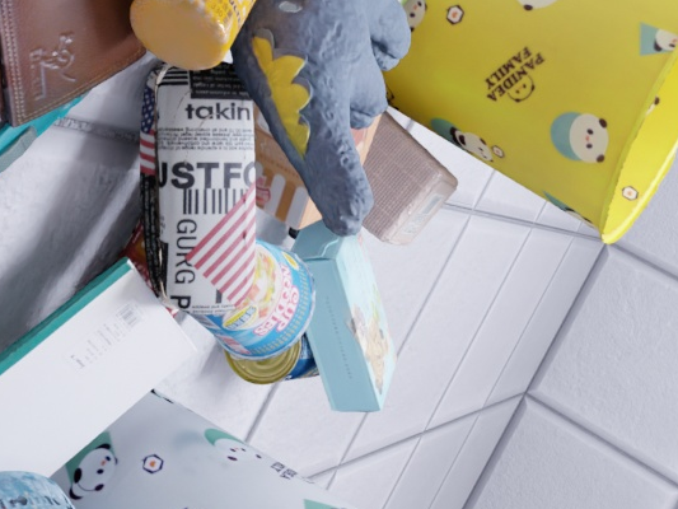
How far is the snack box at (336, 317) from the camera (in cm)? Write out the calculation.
Edges: (320, 221), (370, 413)
Actual size parallel to the image plane ~ 17.8 cm
Size in pixels = sqrt((370 - 320)**2 + (413 - 221)**2) = 198 px
Focal length ~ 1170 px
Depth = focal length * actual size / size in pixels = 1170 * 17.8 / 198 = 105.2 cm
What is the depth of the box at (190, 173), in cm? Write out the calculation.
Edges: (194, 70), (201, 313)
Actual size parallel to the image plane ~ 15.8 cm
Size in pixels = sqrt((201 - 194)**2 + (313 - 70)**2) = 243 px
Depth = focal length * actual size / size in pixels = 1170 * 15.8 / 243 = 76.1 cm
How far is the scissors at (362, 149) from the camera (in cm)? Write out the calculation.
Edges: (379, 114), (290, 228)
Actual size parallel to the image plane ~ 13.6 cm
Size in pixels = sqrt((379 - 290)**2 + (228 - 114)**2) = 145 px
Depth = focal length * actual size / size in pixels = 1170 * 13.6 / 145 = 109.7 cm
